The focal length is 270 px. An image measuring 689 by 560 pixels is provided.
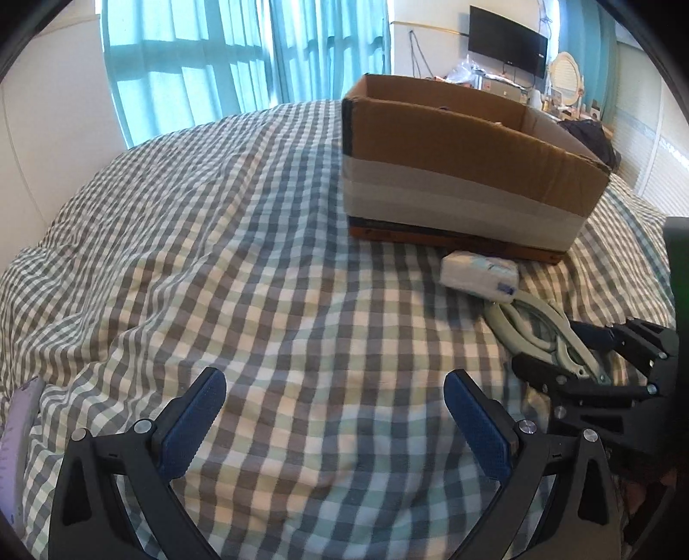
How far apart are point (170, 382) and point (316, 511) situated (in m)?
0.110

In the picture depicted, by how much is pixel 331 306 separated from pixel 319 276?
0.027m

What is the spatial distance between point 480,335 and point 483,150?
122 millimetres

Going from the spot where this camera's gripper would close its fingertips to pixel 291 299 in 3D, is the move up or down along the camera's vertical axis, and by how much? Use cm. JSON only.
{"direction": "up", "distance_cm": 3.2}

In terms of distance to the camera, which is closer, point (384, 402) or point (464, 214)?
point (384, 402)

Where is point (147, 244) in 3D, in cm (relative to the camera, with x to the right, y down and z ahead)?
(-18.0, -4.9, 20.6)

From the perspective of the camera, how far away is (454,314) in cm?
17.2

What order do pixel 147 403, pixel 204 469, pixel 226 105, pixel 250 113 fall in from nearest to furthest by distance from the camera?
1. pixel 204 469
2. pixel 147 403
3. pixel 250 113
4. pixel 226 105

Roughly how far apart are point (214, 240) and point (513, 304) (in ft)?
0.812

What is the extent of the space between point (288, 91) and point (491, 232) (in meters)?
2.204

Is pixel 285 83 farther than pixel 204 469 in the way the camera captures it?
Yes

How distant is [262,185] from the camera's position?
27.0 cm

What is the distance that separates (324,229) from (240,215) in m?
0.085

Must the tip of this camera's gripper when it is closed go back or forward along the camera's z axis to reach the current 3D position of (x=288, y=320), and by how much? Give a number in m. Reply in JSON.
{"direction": "forward", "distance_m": 0.049}

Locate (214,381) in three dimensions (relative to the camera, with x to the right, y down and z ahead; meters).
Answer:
(-0.048, 0.035, 0.096)

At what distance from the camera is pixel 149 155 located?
38.9 cm

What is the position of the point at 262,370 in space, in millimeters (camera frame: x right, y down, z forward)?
(-45, 46, 156)

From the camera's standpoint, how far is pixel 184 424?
68 millimetres

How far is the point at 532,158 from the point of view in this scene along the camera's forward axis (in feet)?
0.392

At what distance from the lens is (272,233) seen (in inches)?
8.94

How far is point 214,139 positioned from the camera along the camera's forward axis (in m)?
0.390

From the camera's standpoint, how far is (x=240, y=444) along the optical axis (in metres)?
0.117

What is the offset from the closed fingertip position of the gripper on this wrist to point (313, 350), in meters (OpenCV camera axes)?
(-0.013, -0.001, 0.033)

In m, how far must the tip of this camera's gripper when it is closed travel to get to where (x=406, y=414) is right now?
0.050

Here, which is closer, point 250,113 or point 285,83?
point 250,113

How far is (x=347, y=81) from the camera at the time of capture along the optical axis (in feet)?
5.322

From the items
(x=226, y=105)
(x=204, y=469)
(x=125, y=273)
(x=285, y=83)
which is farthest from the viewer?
(x=285, y=83)
